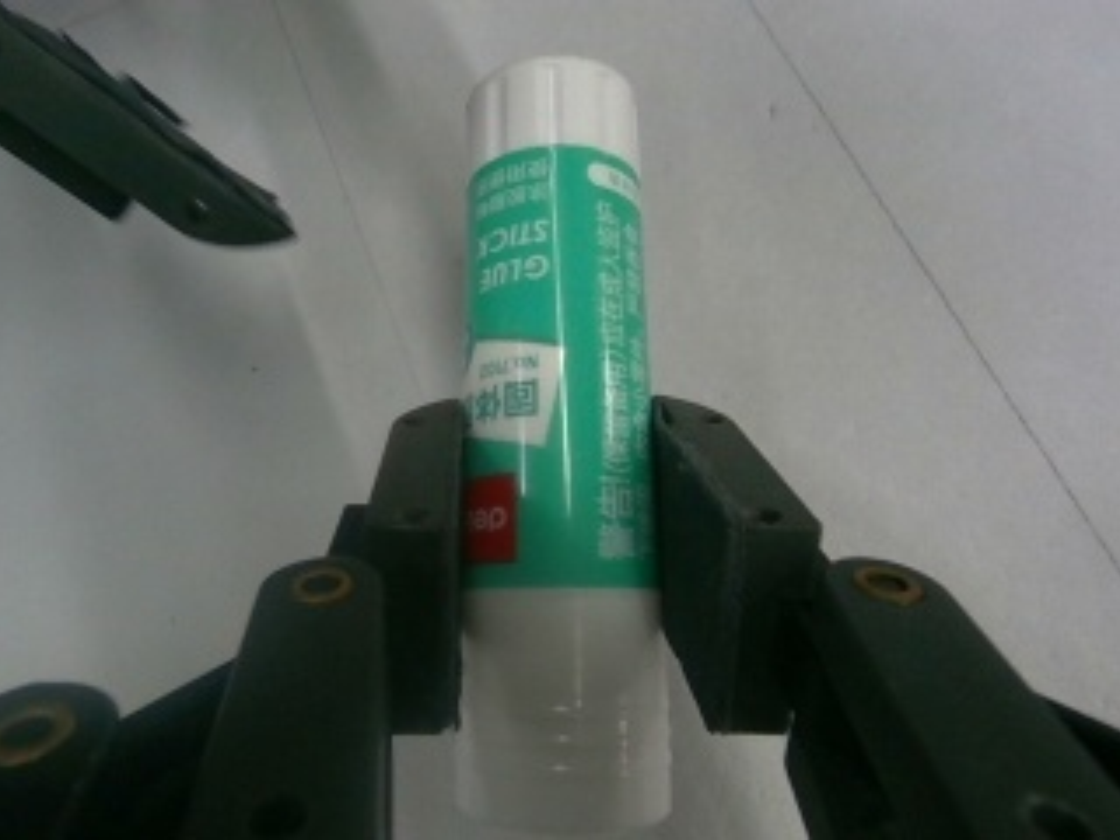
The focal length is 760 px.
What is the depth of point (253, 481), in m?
0.140
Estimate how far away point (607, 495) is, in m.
0.077
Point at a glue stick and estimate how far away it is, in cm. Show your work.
Position in the image: (565, 722)
Opposite edges: (467, 444), (649, 444)
Size in the image = 649 - 467 = 182 px
Physical size: about 1.9 cm
Depth = focal length * physical size / size in the image = 760 * 1.9 / 182 = 7.9 cm
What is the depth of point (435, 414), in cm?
8.9
